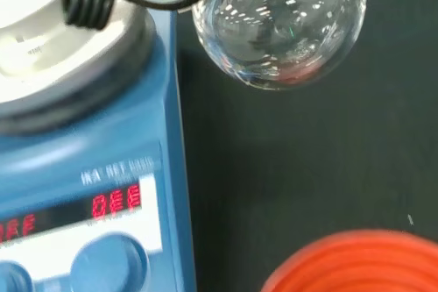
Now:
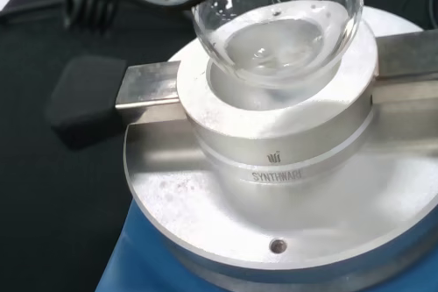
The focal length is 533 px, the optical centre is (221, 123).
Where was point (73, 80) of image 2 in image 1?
out of view
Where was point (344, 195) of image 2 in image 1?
[64, 52]
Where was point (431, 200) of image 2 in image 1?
[108, 42]
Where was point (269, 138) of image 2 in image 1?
[10, 24]
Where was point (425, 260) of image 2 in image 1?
[126, 88]
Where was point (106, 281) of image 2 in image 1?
out of view
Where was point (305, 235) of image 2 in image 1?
[40, 73]
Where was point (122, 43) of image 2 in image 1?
out of view
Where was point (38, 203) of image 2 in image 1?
out of view
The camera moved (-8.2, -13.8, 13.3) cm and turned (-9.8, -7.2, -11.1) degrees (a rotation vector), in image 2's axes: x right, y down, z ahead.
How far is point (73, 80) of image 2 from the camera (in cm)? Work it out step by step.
In image 1: out of view, so can't triangulate
Estimated depth ≈ 22.8 cm
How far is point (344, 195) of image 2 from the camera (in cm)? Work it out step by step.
In image 1: (64, 52)
Lens distortion: small
Corrected for the turn = (64, 52) rotated by (9.8, 7.2, 11.1) degrees = (155, -64)
Shift in y = -64 - 195 = -259 px
Pixels from centre = -64 - 123 = -187 px
Depth = (focal length * move down - pixels from centre * move ahead) / shift = (533 * (-13.8) - (-187) * 13.3) / (-259) = (-7355.4 - (-2487.1)) / (-259) = -4868.3 / (-259) = 18.8 cm
